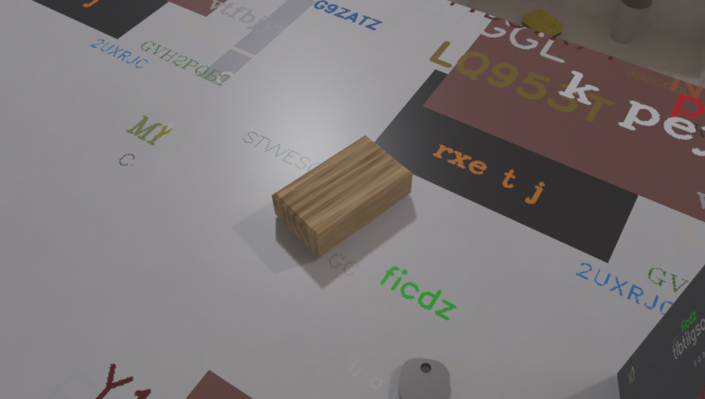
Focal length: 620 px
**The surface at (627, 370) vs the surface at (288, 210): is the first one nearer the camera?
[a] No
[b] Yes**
b

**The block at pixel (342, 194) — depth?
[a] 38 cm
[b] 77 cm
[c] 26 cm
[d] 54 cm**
c

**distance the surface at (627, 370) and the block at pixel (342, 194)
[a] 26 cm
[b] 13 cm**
b

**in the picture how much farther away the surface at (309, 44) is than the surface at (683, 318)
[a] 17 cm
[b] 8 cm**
a

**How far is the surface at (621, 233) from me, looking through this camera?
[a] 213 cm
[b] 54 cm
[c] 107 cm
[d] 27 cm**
d

